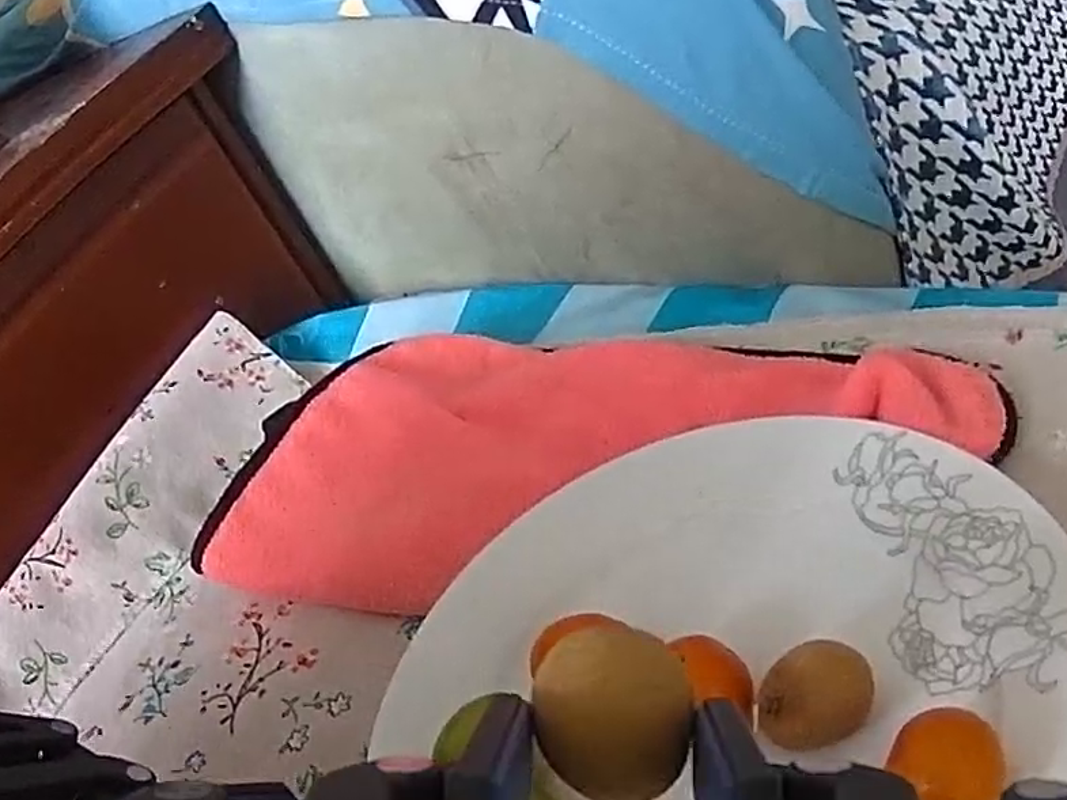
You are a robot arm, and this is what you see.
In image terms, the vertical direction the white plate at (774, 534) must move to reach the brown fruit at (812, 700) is down.
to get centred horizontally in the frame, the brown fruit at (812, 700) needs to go left.
